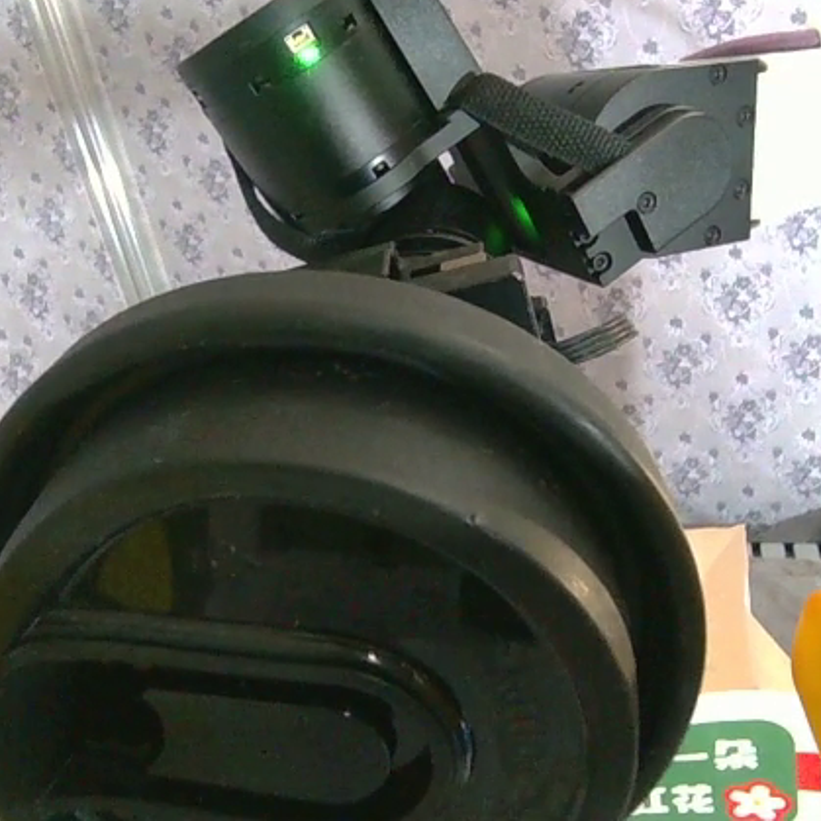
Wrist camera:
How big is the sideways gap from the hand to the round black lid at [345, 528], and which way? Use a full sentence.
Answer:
The left-right offset of the round black lid at [345, 528] with respect to the end effector is 0.005 m to the left.
